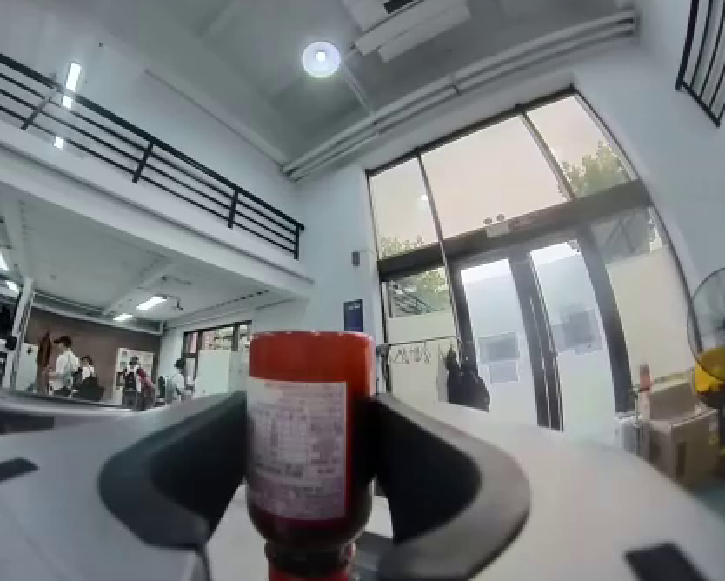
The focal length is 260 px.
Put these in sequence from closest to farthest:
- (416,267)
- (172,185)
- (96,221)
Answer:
(96,221) < (172,185) < (416,267)

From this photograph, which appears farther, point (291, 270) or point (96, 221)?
point (291, 270)

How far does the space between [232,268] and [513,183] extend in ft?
11.570

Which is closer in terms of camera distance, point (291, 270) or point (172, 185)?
point (172, 185)

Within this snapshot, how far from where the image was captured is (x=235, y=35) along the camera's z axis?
2.481 meters

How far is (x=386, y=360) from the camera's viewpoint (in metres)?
3.013

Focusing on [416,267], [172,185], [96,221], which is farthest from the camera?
[416,267]

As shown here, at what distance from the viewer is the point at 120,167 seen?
1.747m

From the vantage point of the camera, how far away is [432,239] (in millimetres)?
3348

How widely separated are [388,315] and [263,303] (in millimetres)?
2076

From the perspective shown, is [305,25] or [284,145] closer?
[305,25]

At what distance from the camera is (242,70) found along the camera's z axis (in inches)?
117.93

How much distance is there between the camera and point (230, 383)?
3515mm

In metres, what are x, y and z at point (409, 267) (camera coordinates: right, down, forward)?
(0.605, -0.295, 3.384)

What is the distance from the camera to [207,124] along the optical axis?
284.6 centimetres

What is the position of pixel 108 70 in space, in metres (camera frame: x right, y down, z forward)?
(-2.973, -2.655, 1.589)

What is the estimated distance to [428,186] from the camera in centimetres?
352.8

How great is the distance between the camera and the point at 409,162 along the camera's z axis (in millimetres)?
3801

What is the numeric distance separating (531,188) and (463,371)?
2.250 m

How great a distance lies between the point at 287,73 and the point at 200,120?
162.7cm

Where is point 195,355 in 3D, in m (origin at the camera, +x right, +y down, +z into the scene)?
(-3.755, 1.592, 5.213)

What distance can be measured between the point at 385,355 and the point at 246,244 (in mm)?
2060

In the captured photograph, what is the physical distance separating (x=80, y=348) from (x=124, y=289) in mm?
2838
